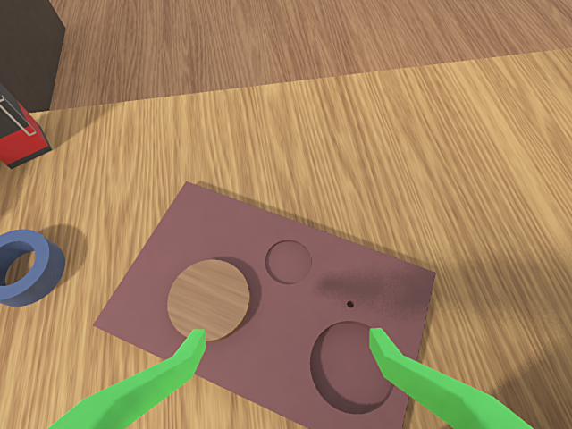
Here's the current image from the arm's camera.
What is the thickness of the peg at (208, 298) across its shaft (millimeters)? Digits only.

52

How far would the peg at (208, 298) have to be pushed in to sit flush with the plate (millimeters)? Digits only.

8

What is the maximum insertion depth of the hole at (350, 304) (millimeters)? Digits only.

7

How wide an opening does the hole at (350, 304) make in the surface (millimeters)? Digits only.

5

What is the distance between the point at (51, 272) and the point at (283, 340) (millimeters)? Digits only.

166

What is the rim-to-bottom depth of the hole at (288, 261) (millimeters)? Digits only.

3

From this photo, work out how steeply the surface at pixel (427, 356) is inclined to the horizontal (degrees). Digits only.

0

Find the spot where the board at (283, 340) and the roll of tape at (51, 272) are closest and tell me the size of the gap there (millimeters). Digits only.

46

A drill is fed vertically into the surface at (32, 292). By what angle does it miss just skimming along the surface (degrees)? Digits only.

0

